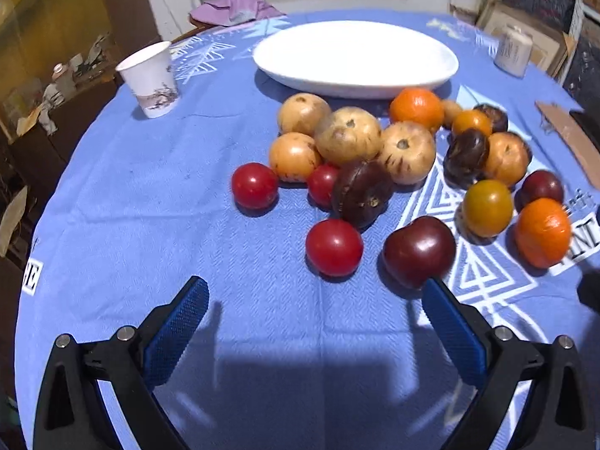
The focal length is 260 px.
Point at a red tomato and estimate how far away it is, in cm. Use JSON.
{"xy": [334, 247], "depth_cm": 13.0}
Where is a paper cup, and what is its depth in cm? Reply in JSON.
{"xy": [150, 79], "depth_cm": 23.0}
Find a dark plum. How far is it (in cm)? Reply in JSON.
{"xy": [418, 250], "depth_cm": 11.6}
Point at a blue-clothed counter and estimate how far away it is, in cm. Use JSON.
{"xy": [129, 190], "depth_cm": 19.3}
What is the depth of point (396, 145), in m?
0.169
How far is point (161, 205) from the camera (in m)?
0.182
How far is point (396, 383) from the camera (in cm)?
10.3
